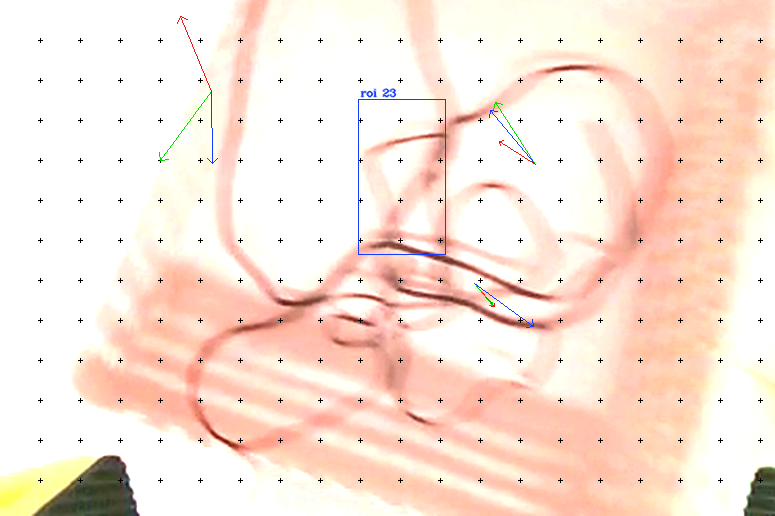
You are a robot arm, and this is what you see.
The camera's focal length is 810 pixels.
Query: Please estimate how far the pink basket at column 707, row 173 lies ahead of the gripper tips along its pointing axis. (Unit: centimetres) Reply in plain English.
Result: I'd say 25.4 cm.
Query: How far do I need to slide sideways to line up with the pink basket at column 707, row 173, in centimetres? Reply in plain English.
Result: Close to 11.2 cm right.
